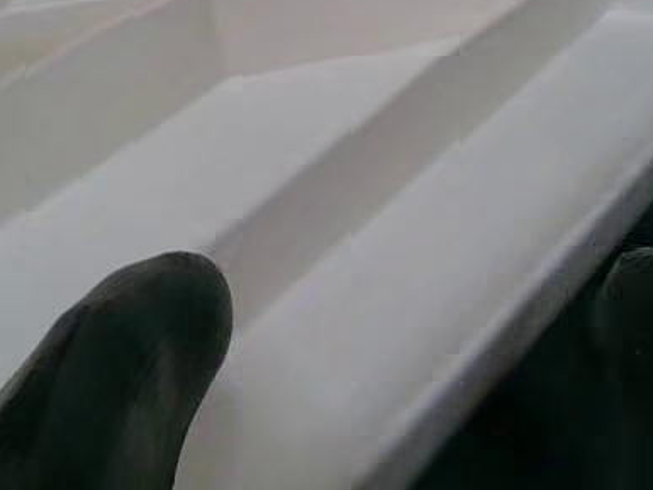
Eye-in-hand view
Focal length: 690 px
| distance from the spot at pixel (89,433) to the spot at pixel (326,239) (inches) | 3.3 |
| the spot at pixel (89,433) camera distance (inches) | 2.5 |
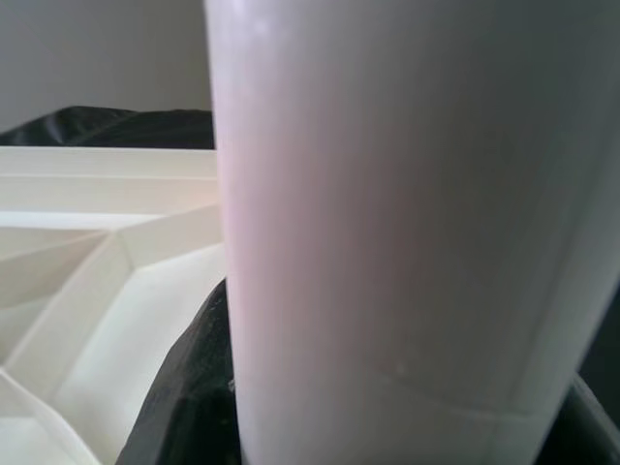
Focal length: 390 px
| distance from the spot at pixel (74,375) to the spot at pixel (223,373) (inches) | 6.7 |
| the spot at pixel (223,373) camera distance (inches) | 2.5 |
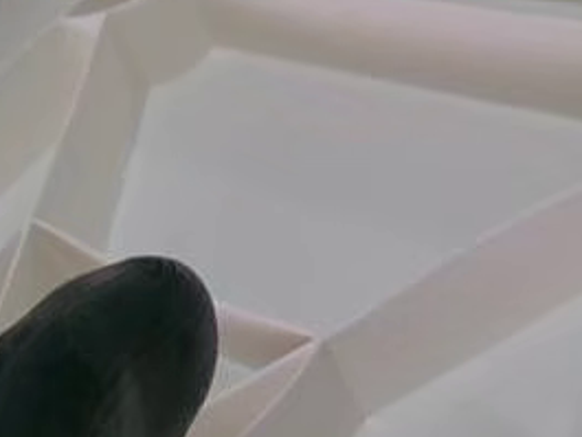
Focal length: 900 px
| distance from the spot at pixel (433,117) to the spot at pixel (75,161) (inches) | 4.2 |
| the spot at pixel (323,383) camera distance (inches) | 7.0 |
